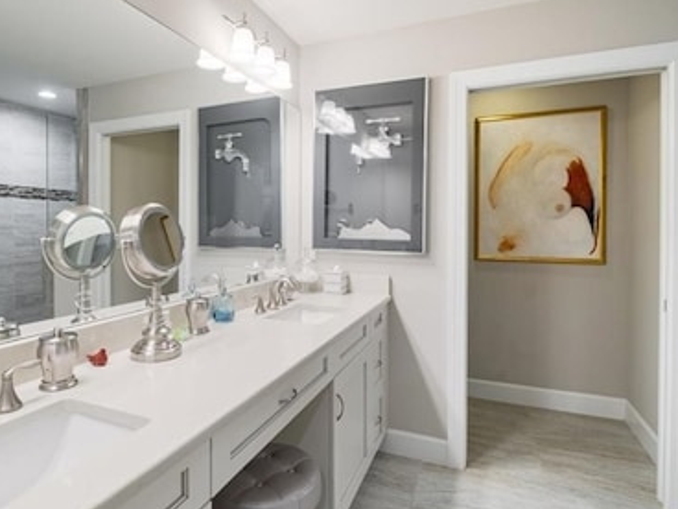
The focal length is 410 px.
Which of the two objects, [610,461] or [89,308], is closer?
[89,308]

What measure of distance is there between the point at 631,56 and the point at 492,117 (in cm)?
109

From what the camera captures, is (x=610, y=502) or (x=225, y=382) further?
(x=610, y=502)

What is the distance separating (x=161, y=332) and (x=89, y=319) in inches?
8.6

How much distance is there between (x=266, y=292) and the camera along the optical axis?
2.19 m

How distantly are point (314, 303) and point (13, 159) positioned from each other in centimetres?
147

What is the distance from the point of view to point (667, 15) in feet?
6.27

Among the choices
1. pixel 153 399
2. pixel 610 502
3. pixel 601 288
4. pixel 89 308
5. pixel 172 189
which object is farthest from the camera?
pixel 601 288

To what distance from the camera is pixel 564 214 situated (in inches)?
115

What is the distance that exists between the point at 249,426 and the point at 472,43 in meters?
2.12

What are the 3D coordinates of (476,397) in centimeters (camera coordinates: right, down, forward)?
(99, 104, 323)

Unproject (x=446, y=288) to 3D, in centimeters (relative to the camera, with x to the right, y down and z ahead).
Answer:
(56, 17, 229)

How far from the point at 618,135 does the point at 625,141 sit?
0.18 ft

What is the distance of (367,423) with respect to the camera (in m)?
2.01

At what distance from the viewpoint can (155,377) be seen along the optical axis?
1.10m

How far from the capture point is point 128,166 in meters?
1.43

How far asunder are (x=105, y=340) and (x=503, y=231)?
267cm

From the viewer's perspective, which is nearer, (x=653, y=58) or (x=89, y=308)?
(x=89, y=308)

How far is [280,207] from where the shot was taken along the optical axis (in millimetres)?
2373

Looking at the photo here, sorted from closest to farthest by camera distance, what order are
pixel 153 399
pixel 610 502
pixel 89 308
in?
pixel 153 399 < pixel 89 308 < pixel 610 502

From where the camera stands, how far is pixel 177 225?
153 cm

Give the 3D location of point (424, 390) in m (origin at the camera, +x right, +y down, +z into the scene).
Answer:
(0.45, 0.73, 2.37)

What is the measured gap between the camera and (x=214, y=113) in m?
1.90
